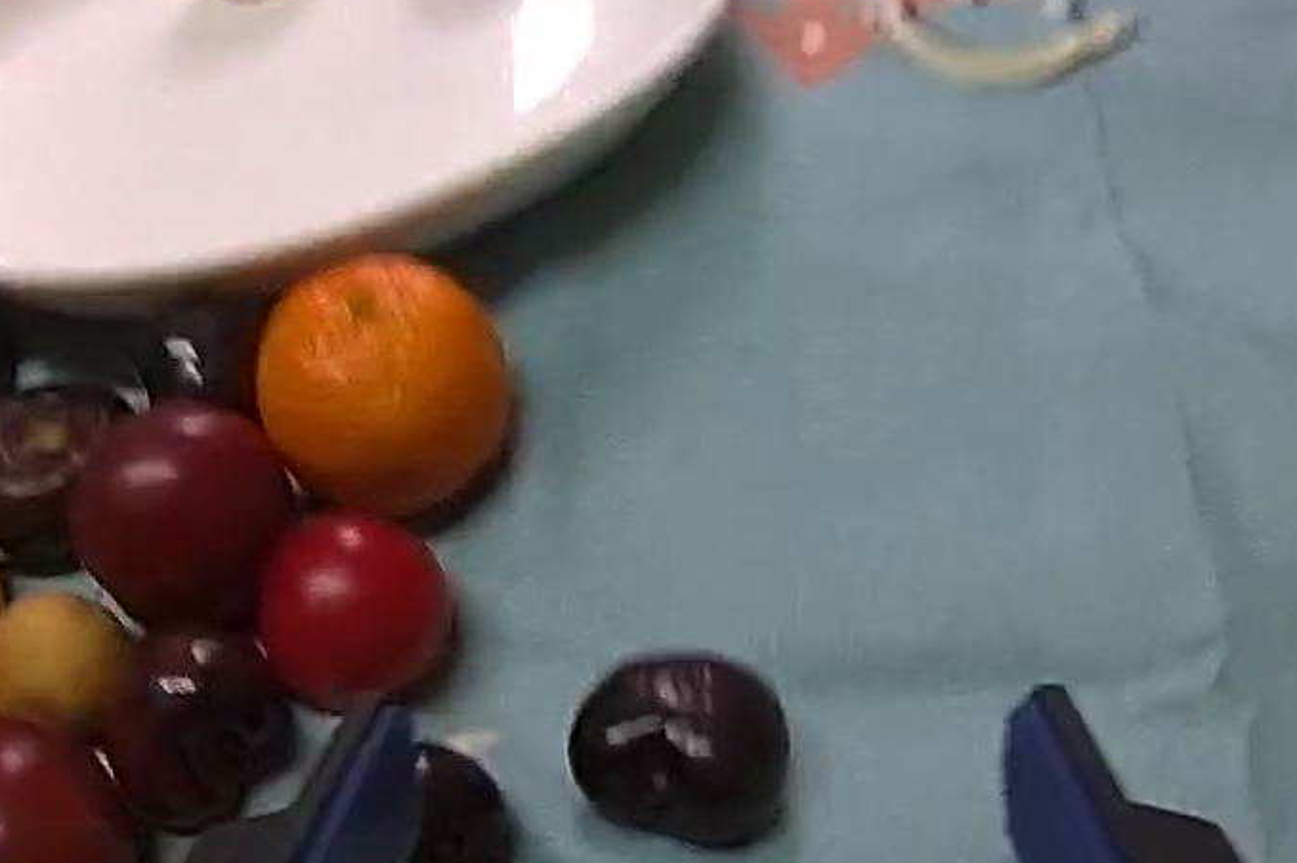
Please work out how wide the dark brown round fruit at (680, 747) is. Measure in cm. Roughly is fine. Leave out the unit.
3

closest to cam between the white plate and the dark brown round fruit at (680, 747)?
dark brown round fruit

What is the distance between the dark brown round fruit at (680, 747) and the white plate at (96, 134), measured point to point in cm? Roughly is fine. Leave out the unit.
26

